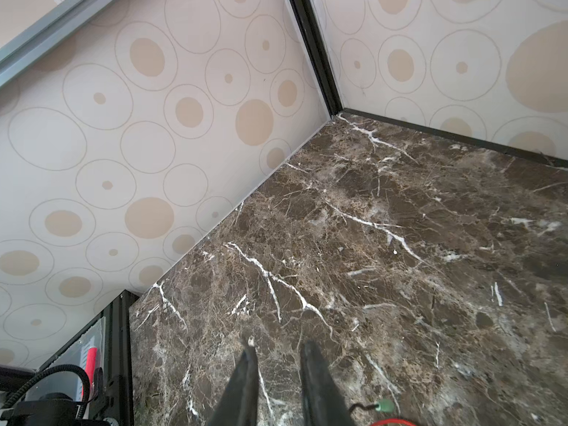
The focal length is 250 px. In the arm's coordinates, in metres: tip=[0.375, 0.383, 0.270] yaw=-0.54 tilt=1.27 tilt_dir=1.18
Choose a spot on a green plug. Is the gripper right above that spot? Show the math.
Green plug: at (386, 407)
Where the gripper would land: (384, 424)
Offset right in the picture ~ 0.006 m
Offset up in the picture ~ 0.014 m
Picture right, in the arm's axes = (cos(yaw), sin(yaw)) = (cos(-0.54), sin(-0.54)) = (0.858, -0.514)
Picture up, in the arm's axes = (-sin(yaw), cos(yaw)) = (0.514, 0.858)
Move = offset right * picture right + offset up * picture up = 0.006 * (0.858, -0.514) + 0.014 * (0.514, 0.858) = (0.012, 0.009) m
Target = tip + move = (0.375, 0.383) + (0.012, 0.009) = (0.387, 0.392) m
Distance to move = sqrt(0.012**2 + 0.009**2) = 0.015 m
Lined up (within 0.02 m)? 0.015 < 0.02, so yes
